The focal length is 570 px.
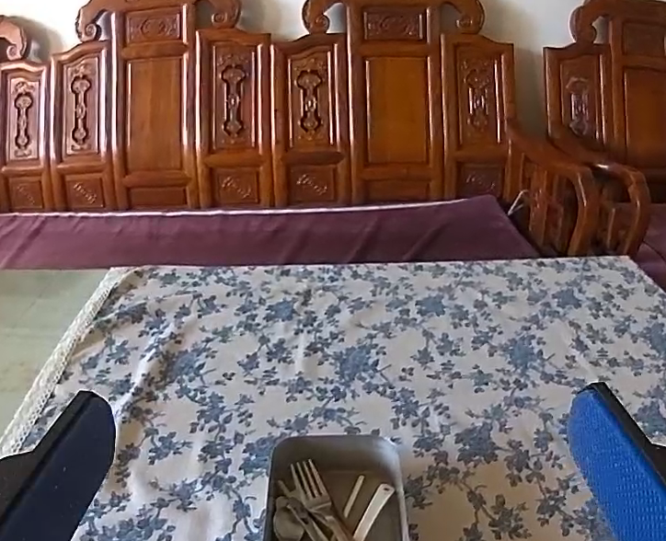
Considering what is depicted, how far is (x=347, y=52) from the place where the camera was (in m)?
1.52

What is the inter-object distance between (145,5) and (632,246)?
1.46 meters

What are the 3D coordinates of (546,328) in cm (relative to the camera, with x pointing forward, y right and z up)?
(80.3, 31.9, -8.9)

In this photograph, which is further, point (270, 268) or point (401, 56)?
point (401, 56)

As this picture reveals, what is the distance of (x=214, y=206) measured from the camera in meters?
1.62

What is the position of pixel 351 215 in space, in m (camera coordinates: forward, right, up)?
(1.512, 0.050, 0.146)

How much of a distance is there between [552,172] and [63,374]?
1084 mm

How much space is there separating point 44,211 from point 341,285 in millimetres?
1174

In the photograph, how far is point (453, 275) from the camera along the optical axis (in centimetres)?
96.4

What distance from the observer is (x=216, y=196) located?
162.0 centimetres

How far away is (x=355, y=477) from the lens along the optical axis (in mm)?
559

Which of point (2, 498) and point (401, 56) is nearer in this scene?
point (2, 498)

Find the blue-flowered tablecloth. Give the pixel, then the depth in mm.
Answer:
[437, 345], 777 mm

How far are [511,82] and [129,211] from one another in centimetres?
120.1

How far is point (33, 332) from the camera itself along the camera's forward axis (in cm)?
80.2

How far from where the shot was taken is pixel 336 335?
0.81m

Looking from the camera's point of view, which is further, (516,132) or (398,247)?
(516,132)

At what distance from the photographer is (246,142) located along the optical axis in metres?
1.58
